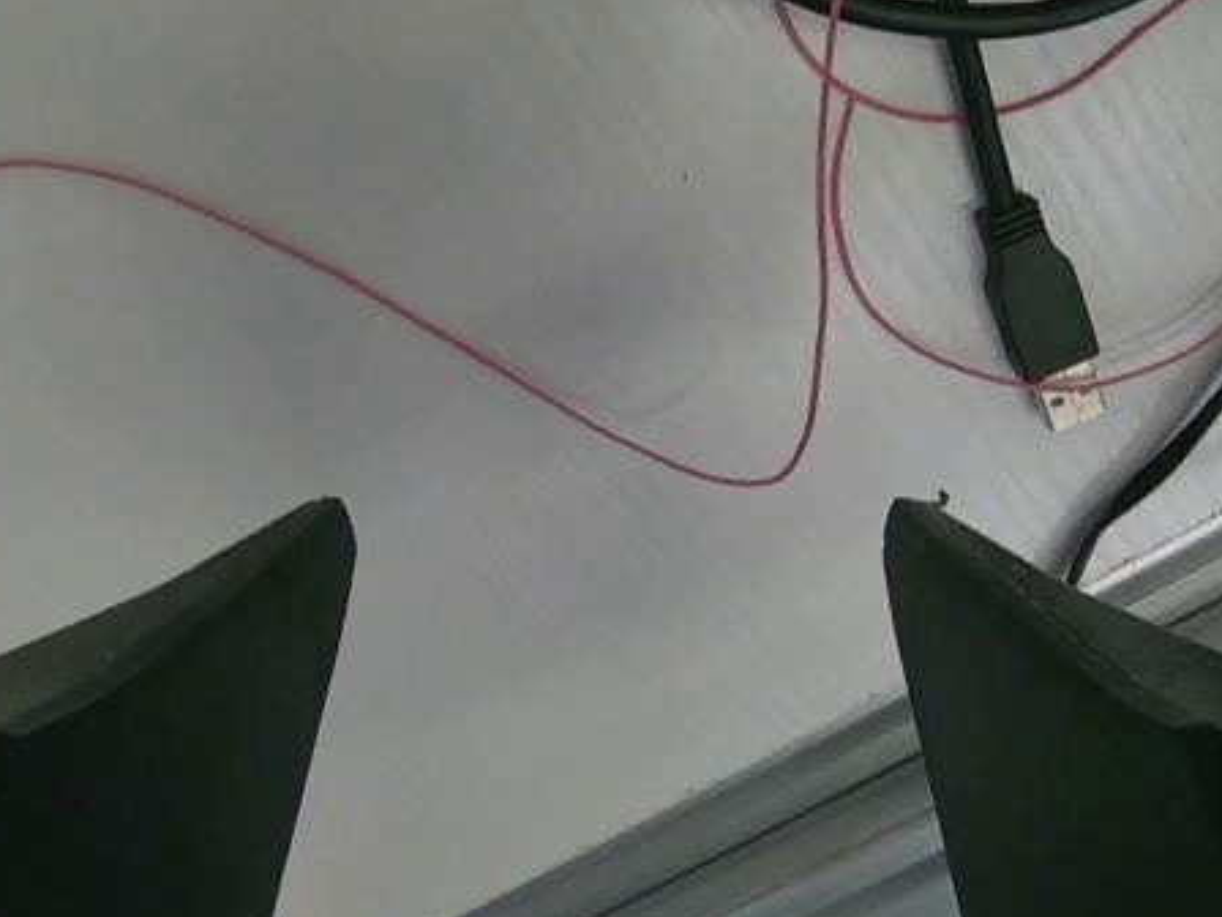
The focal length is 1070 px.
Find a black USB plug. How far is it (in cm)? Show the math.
Position in the image: (1035, 290)
Opposite edges: (997, 327), (1085, 298)
Apparent size = sqrt((1085 - 997)^2 + (327 - 298)^2) = 93 px
Physical size: about 1.7 cm
Distance = focal length * physical size / apparent size = 1070 * 1.7 / 93 = 19.6 cm
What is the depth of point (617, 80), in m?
0.195
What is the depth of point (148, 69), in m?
0.198
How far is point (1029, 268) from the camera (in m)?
0.201
